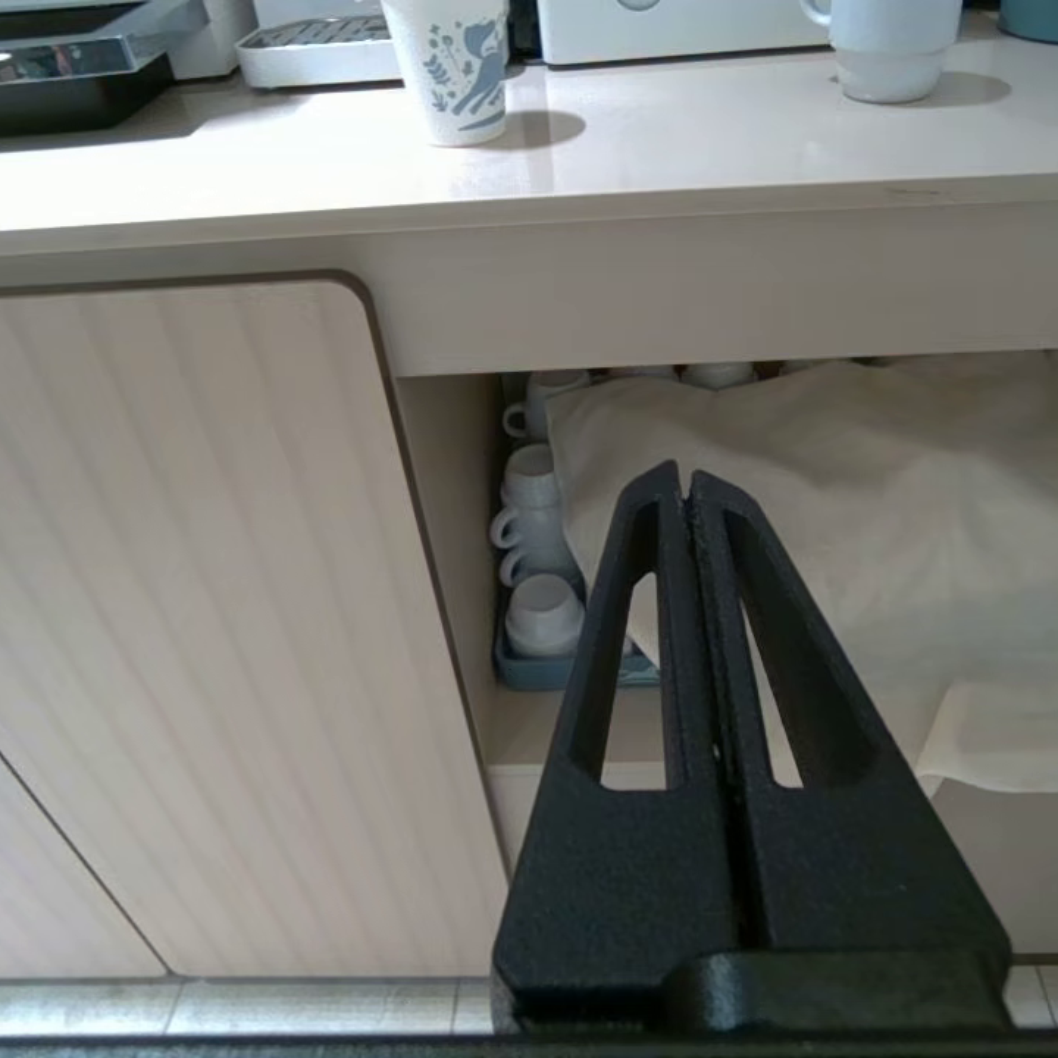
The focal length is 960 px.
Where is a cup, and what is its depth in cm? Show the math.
Location: (447, 97)
Edge pixels: (401, 73), (504, 73)
Apparent size = 504 - 401 = 103 px
True size ~ 5.8 cm
Distance = focal length * true size / apparent size = 960 * 5.8 / 103 = 54.1 cm
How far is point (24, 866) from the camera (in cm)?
92.5
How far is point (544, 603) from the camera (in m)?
0.845
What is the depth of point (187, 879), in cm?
92.9
